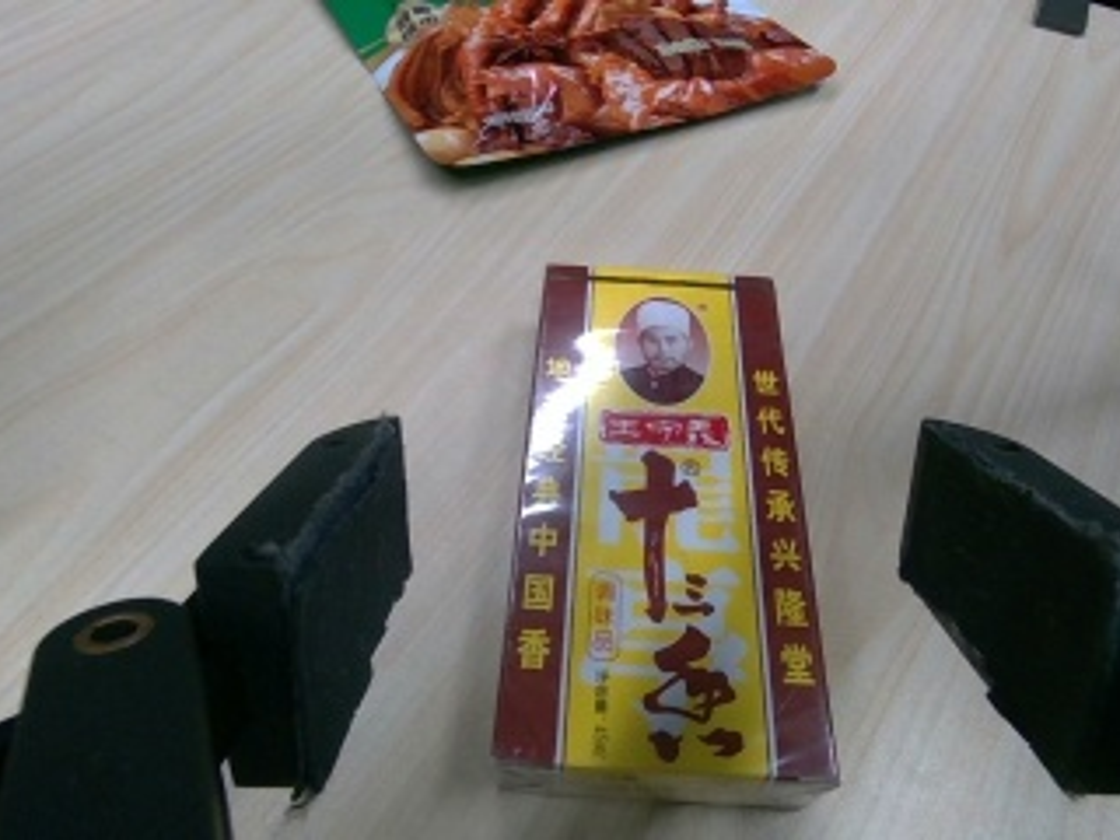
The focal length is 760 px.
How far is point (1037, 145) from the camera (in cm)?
27.7
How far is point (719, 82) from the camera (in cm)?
27.8
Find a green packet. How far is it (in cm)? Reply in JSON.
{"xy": [512, 78], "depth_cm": 26.3}
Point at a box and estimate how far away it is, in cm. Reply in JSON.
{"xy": [659, 673], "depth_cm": 13.2}
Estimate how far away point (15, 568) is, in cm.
16.4
